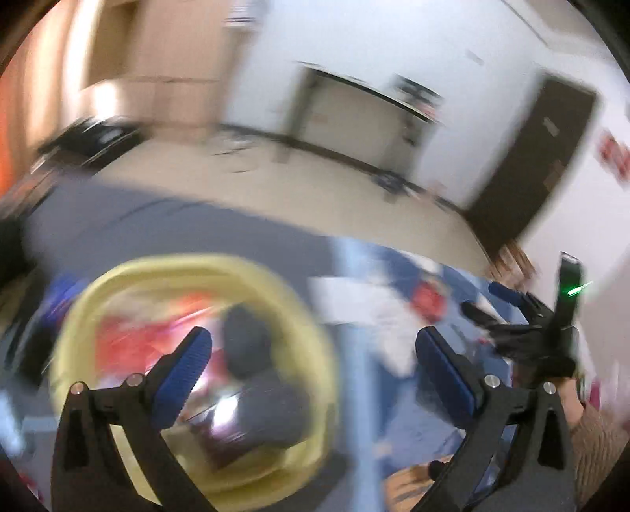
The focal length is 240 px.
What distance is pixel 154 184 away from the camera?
1068 mm

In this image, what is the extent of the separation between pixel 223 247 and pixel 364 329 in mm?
226

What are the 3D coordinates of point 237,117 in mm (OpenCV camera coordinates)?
(-593, -1210, 1672)

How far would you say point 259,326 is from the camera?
0.263 metres

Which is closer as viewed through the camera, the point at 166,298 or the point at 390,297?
the point at 166,298

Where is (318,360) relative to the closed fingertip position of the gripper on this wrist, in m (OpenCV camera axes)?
(0.010, 0.067, 0.114)

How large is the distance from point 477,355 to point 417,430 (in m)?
0.197

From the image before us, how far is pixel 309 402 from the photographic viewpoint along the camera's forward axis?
0.719 ft

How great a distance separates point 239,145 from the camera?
160.9 cm

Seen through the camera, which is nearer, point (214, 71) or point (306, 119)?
point (214, 71)

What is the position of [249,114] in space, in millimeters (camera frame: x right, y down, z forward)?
(-489, -1223, 1669)

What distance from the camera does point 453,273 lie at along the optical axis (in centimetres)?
45.8

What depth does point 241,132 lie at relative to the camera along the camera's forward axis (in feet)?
5.774

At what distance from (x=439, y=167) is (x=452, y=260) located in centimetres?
106.7

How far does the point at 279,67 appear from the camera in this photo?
1398 millimetres

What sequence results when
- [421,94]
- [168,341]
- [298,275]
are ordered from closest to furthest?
[168,341] → [298,275] → [421,94]

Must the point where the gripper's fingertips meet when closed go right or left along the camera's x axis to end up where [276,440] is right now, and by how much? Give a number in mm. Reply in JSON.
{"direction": "left", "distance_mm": 31}

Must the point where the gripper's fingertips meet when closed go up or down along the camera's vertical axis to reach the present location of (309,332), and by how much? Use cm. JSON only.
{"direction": "down", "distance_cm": 4.0}

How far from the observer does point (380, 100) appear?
1.599 metres

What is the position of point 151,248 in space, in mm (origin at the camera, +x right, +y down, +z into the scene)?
(-213, -21, 279)

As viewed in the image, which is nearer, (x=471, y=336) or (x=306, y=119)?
(x=471, y=336)

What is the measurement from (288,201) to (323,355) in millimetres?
1182

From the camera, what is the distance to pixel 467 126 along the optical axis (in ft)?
5.483

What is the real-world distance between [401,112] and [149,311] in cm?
218.4

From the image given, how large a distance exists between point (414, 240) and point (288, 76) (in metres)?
1.560

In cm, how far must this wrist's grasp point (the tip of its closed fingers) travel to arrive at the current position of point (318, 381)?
13.3

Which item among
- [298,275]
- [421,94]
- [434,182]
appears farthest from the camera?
[434,182]
